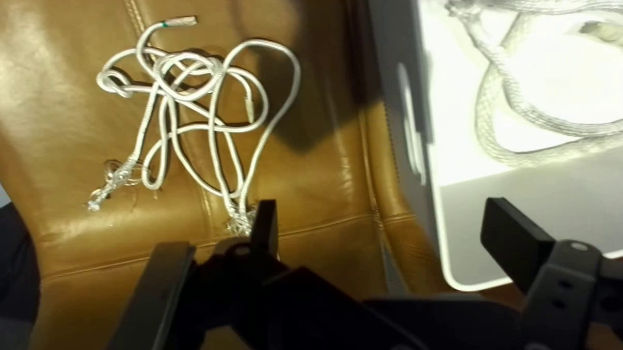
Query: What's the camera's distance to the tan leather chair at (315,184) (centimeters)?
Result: 45.6
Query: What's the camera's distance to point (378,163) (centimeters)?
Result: 45.0
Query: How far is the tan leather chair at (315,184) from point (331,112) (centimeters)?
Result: 8.8
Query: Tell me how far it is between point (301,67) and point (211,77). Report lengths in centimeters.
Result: 9.8
